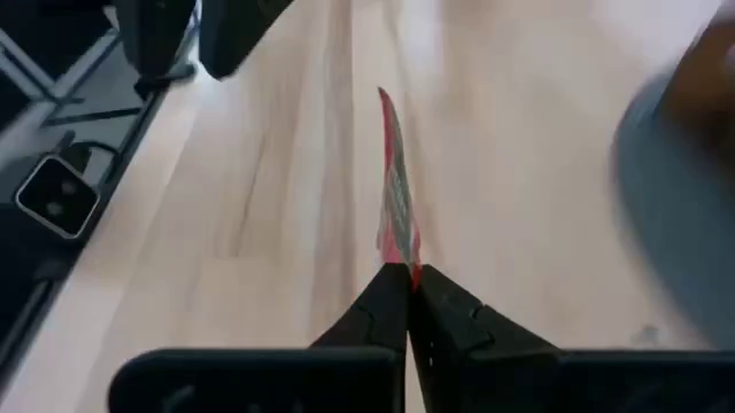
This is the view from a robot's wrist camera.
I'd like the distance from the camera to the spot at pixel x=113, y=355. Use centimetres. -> 19.8cm
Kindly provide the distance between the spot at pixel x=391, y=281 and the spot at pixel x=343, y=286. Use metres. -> 0.117m
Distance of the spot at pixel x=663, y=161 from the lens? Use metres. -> 0.224m
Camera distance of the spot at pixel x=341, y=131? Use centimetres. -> 28.5cm
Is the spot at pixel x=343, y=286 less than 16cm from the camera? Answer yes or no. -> no
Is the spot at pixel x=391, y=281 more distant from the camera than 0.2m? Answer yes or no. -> no
